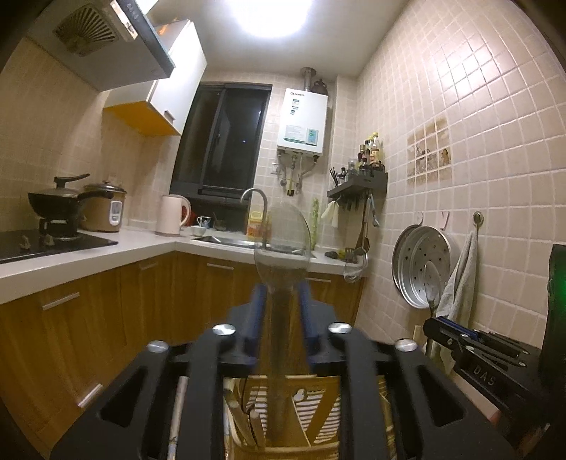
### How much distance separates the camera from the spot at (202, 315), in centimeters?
107.6 centimeters

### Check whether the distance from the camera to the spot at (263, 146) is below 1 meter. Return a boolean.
false

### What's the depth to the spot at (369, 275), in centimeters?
107.9 centimeters

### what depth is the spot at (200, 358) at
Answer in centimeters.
6.2 centimeters

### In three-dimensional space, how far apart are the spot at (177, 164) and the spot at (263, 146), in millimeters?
757 millimeters

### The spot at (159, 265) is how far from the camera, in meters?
0.904 meters

